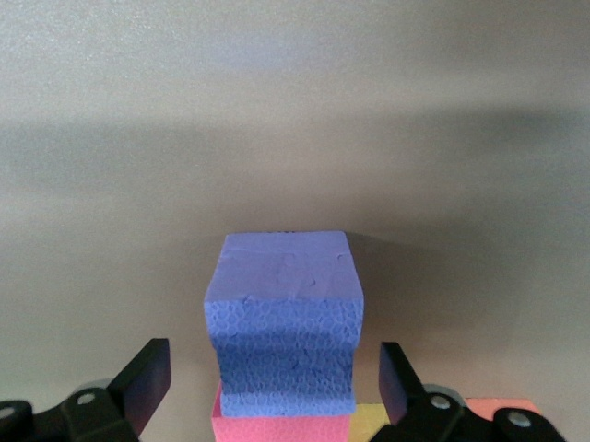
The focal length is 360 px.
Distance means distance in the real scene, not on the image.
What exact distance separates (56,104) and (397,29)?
0.490 ft

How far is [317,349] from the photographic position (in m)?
0.14

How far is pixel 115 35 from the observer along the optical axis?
0.475 feet

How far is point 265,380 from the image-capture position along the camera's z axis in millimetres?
140

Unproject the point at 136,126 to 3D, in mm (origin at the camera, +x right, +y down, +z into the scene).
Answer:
(-72, -44, 159)

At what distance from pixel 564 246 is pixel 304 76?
0.16 metres

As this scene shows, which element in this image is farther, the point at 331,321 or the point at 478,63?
the point at 478,63

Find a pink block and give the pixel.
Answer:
(281,430)

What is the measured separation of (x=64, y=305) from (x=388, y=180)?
7.29 inches

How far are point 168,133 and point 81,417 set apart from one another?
114mm

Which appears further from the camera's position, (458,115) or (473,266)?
(473,266)

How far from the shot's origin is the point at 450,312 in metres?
0.20

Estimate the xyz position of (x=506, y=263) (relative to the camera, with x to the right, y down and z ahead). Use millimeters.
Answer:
(112, 21, 190)

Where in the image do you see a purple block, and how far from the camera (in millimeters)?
[284,322], 131 millimeters

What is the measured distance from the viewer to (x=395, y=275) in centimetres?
19.2

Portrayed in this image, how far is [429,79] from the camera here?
0.15 metres

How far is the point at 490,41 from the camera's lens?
0.487ft

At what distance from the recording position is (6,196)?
0.17 meters

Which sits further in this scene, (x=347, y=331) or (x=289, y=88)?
(x=289, y=88)
